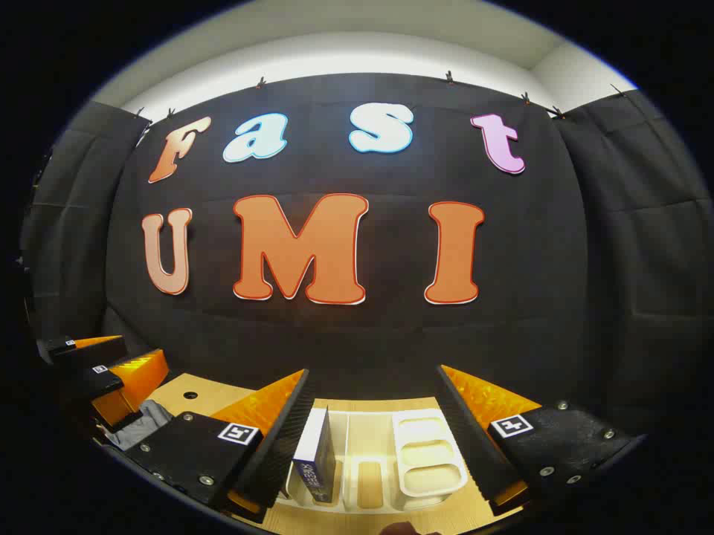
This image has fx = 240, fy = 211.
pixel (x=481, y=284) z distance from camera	59.2 cm
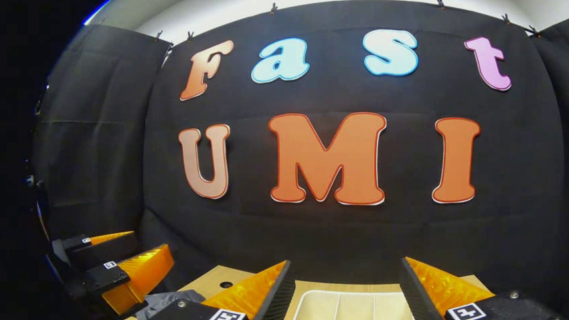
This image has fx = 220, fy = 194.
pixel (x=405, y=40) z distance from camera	53.8 cm
